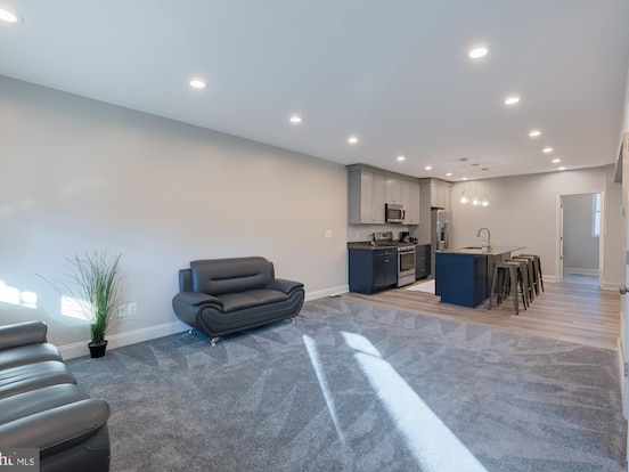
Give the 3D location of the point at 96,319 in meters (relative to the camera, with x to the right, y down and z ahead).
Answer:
(-2.27, 0.87, 3.45)

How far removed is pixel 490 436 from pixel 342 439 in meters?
0.96

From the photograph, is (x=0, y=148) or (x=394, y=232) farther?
(x=394, y=232)

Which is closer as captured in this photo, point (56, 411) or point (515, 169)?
point (56, 411)

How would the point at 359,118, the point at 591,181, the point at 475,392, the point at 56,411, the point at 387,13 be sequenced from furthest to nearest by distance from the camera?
the point at 591,181 > the point at 359,118 > the point at 475,392 > the point at 387,13 > the point at 56,411

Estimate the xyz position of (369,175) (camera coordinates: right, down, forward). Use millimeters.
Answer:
(1184, -1293, 6788)

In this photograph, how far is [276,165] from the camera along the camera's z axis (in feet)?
17.7

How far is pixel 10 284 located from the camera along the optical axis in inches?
123

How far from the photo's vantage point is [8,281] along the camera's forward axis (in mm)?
3124

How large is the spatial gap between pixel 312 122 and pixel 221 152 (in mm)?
1434

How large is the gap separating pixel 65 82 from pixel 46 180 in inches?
38.2

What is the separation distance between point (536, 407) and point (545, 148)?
4598mm

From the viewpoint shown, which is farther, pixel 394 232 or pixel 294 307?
pixel 394 232

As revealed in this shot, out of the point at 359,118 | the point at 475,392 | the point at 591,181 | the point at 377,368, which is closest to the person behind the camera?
the point at 475,392

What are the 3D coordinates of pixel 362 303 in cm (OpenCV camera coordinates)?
(86, 119, 564)

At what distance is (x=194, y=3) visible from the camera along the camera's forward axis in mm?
2018

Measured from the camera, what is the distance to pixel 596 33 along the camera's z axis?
2189 mm

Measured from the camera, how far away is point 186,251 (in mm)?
4330

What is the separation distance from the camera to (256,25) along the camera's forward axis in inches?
87.2

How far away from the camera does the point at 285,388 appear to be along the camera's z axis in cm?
272

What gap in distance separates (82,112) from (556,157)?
7.49 m

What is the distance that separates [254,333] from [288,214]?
219 centimetres

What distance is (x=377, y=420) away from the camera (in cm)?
224
